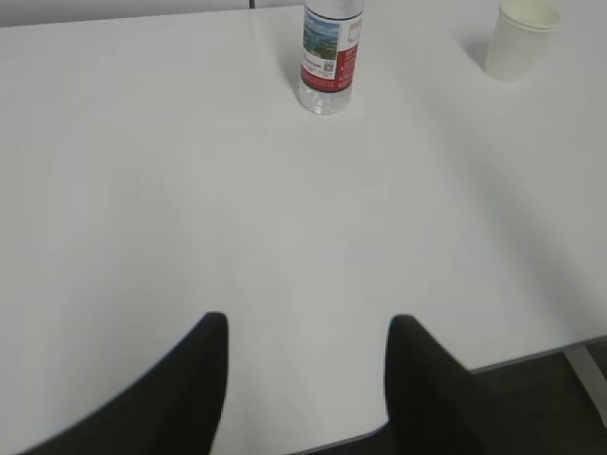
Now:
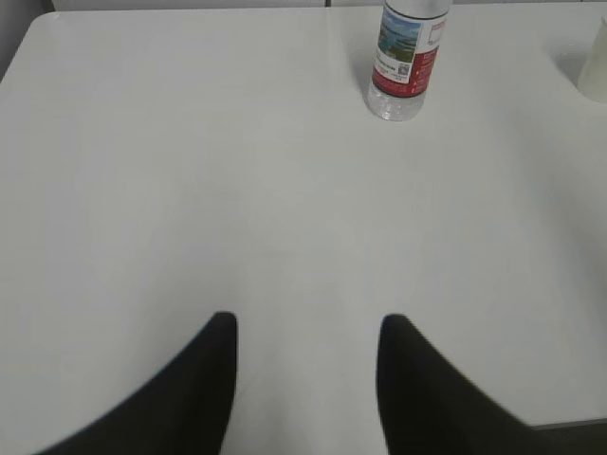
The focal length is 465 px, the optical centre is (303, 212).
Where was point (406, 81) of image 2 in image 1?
[332, 77]
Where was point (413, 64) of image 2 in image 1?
[337, 61]
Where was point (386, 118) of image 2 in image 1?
[318, 113]
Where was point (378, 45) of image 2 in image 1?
[304, 45]
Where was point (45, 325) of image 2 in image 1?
[5, 345]
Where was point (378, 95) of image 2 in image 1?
[308, 91]
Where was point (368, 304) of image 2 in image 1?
[318, 286]
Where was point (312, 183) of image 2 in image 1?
[255, 180]
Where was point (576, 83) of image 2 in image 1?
[483, 68]
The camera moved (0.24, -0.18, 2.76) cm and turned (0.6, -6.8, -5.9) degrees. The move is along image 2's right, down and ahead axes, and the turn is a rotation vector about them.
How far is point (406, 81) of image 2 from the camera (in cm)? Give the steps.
In image 1: (332, 77)
Lens distortion: small
Without the rotation = (332, 77) rotated by (-0.6, 6.8, 5.9) degrees = (402, 87)
Disparity in y = 87 - 81 = 6 px, too small to triangulate
Estimated depth: about 46.7 cm
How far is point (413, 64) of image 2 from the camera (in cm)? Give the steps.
In image 1: (337, 61)
Lens distortion: small
Without the rotation = (337, 61) rotated by (-0.6, 6.8, 5.9) degrees = (408, 71)
Disparity in y = 71 - 64 = 7 px, too small to triangulate
Estimated depth: about 45.2 cm
